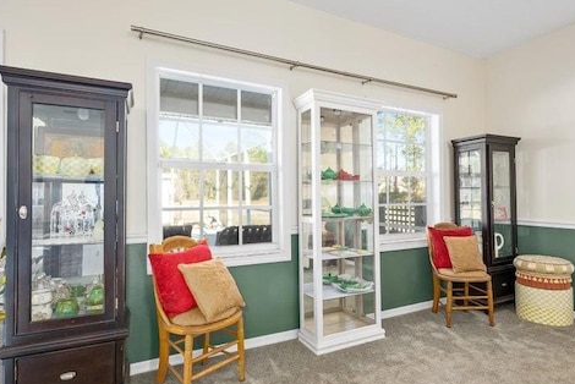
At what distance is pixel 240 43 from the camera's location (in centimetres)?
283

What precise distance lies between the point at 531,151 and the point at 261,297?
329 cm

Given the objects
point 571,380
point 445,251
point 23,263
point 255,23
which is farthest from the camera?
point 445,251

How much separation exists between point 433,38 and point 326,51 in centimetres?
135

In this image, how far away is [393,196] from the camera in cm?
375

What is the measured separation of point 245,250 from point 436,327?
74.7 inches

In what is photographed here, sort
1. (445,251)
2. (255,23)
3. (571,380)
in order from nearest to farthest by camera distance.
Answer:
(571,380) < (255,23) < (445,251)

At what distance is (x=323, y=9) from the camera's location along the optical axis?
3152 mm

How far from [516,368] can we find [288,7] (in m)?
3.31

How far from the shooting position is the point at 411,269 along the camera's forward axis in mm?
3651

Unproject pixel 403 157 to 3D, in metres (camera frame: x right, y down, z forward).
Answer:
(1.29, -0.39, 3.86)

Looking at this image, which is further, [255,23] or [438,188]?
[438,188]

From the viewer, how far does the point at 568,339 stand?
2847 millimetres

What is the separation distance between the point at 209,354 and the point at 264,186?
1.40 m

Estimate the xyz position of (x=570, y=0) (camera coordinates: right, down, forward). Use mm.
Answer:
(2479, -1672, 2985)

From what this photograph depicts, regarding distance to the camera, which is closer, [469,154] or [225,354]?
[225,354]

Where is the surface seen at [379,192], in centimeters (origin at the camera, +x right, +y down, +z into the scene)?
(98, 1, 366)

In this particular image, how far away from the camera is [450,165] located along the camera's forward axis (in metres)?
3.95

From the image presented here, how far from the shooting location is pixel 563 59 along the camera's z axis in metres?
3.47

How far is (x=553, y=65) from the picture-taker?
3547mm

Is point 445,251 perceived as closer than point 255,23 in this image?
No

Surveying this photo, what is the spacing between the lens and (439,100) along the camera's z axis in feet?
12.8

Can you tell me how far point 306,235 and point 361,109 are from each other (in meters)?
1.18
